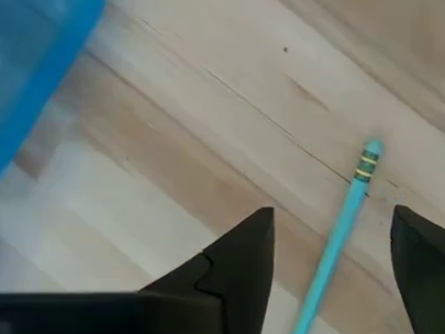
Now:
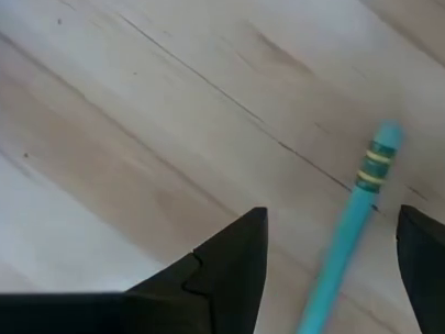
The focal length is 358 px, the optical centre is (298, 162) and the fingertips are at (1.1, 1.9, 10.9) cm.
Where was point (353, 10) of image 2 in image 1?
[351, 69]
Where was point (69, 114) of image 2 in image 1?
[162, 130]
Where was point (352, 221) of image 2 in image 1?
[351, 204]
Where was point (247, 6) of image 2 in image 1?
[287, 65]
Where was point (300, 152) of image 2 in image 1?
[317, 156]
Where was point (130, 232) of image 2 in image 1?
[197, 211]
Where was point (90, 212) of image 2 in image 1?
[170, 198]
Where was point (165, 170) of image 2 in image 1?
[225, 167]
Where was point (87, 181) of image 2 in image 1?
[169, 176]
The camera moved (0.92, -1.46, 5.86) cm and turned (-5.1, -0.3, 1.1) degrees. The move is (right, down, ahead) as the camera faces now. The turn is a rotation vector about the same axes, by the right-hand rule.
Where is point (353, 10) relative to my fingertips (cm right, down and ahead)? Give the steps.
Match in image 1: (351, 69)
Lens distortion: small
Corrected for the turn = (351, 69) rotated by (5.1, 0.3, -1.1) degrees = (352, 33)
Shift in y = 33 - 10 = 23 px
Pixels from centre = 33 - 162 = -129 px
Depth = (focal length × move down - pixels from centre × move ahead) / shift = (358 × (-1.46) - (-129) × 5.86) / 23 = (-522.68 - (-755.94)) / 23 = 233.26 / 23 = 10.1 cm
Right of the camera = (x - centre x) × depth / focal length = (353 - 298) × 10.1 / 358 = 1.6 cm
Down from the camera = (y - centre y) × depth / focal length = (10 - 162) × 10.1 / 358 = -4.3 cm
Offset = (right, down, depth) - fingertips = (1.6, -4.3, 10.1) - (1.1, 1.9, 10.9) = (0.5, -6.2, -0.8) cm
Is that point where the fingertips would close? no
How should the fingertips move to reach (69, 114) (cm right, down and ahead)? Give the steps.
Match in image 1: (162, 130)
Lens distortion: small
Corrected for the turn = (162, 130) rotated by (5.1, 0.3, -1.1) degrees = (162, 100)
Shift in x = 162 - 69 = 93 px
Pixels from centre = 162 - 298 = -136 px
Depth = (focal length × move right - pixels from centre × move ahead) / shift = (358 × 0.92 - (-136) × 5.86) / 93 = (329.36 - (-796.96)) / 93 = 1126.32 / 93 = 12.1 cm
Right of the camera = (x - centre x) × depth / focal length = (69 - 298) × 12.1 / 358 = -7.7 cm
Down from the camera = (y - centre y) × depth / focal length = (114 - 162) × 12.1 / 358 = -1.6 cm
Offset = (right, down, depth) - fingertips = (-7.7, -1.6, 12.1) - (1.1, 1.9, 10.9) = (-8.8, -3.5, 1.2) cm
Is that point where the fingertips would close? no
